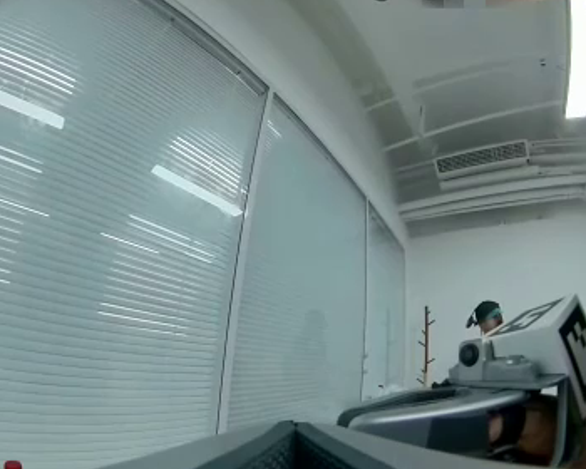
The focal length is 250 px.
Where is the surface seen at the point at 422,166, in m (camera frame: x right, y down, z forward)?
(1.414, -0.796, 2.687)

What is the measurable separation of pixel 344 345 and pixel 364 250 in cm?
72.4

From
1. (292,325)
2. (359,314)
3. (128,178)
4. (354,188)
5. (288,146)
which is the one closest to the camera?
(128,178)

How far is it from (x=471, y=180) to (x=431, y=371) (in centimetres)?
190.7

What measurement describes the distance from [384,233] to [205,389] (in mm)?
1964

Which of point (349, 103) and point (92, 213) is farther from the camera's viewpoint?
point (349, 103)

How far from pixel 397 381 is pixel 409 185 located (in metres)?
2.14

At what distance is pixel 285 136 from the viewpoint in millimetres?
1291

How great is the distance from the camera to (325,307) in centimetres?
123.1

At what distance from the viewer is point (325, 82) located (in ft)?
6.06

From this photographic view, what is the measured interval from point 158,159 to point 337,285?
1046 mm

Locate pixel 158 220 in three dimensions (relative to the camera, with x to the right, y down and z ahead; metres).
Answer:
(-0.383, -0.053, 0.687)

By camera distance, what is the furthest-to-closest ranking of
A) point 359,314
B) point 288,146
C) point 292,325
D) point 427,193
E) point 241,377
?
point 427,193 > point 359,314 > point 288,146 > point 292,325 > point 241,377

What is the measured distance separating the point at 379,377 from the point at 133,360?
168.7 cm

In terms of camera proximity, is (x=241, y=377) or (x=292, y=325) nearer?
(x=241, y=377)

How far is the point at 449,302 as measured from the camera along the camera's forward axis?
2.28m

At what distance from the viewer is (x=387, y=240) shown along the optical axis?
2.25m

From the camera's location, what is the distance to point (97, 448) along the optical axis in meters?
0.37

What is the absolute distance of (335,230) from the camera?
1.48 meters

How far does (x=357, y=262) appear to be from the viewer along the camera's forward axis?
1638 millimetres

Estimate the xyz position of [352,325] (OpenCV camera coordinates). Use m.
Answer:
(0.362, 0.537, 1.420)

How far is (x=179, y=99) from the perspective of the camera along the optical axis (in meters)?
0.84
